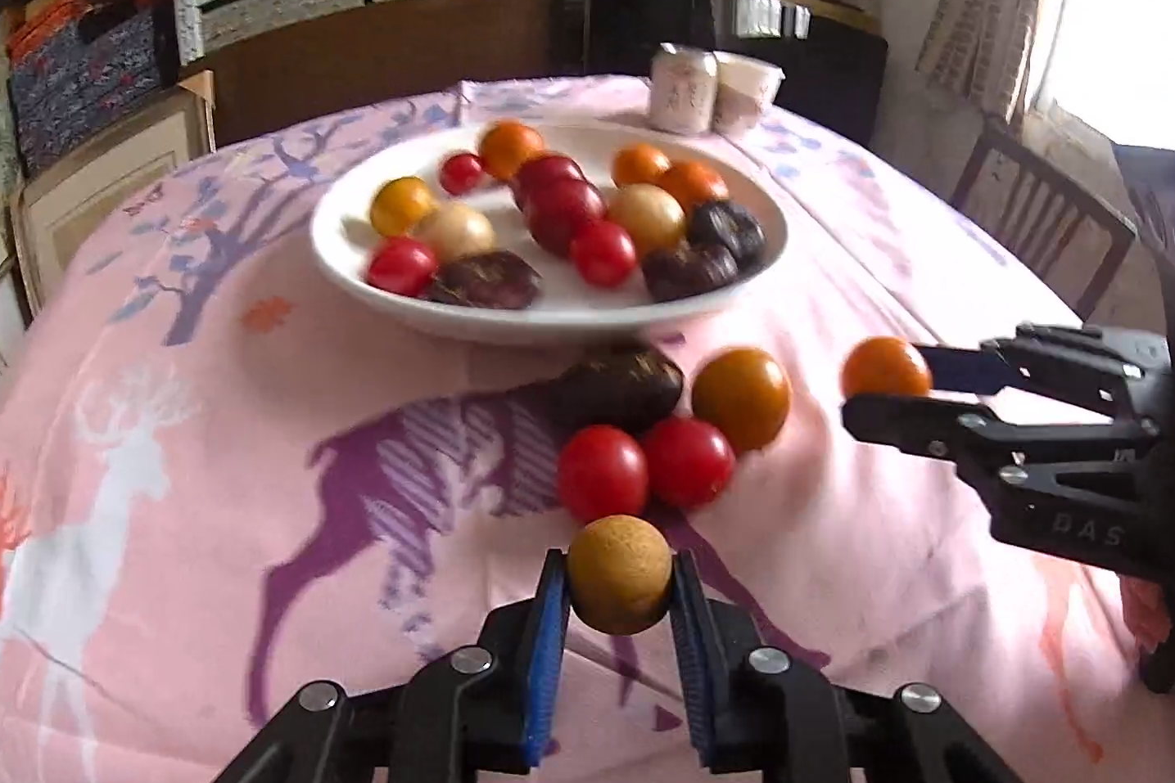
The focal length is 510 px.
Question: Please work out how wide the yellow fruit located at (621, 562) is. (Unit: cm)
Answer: Roughly 2.3 centimetres

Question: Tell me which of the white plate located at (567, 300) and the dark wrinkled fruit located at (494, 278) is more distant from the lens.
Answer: The white plate

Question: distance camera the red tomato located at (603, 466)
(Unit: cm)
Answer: Roughly 14.3 centimetres

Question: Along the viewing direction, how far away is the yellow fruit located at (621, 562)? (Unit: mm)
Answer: Roughly 107 millimetres

